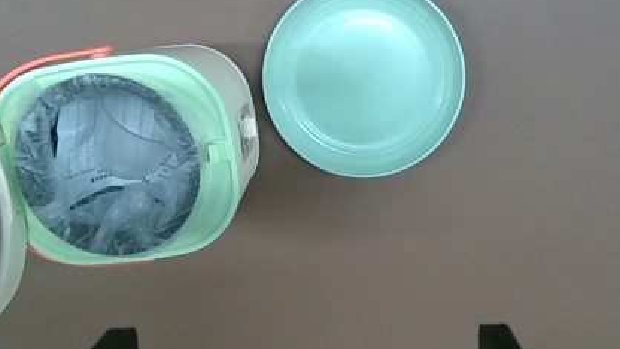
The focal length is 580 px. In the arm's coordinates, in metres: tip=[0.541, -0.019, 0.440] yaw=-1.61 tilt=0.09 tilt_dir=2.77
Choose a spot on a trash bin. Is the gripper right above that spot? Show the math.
Trash bin: at (108, 167)
Spot straight below the gripper: (355, 81)
Gap right in the picture ≈ -0.181 m
Gap up in the picture ≈ -0.034 m
Picture right, in the arm's axes = (cos(yaw), sin(yaw)) = (cos(-1.61), sin(-1.61)) = (-0.039, -0.999)
Picture up, in the arm's axes = (-sin(yaw), cos(yaw)) = (0.999, -0.039)
Move = gap right × picture right + gap up × picture up = -0.181 × (-0.039, -0.999) + (-0.034) × (0.999, -0.039) = (-0.027, 0.182) m
New position = tip + move = (0.541, -0.019) + (-0.027, 0.182) = (0.514, 0.163) m
Distance to move = √((-0.027)² + 0.182²) = 0.184 m
Lined up (within 0.02 m)? 0.184 ≥ 0.02, so no
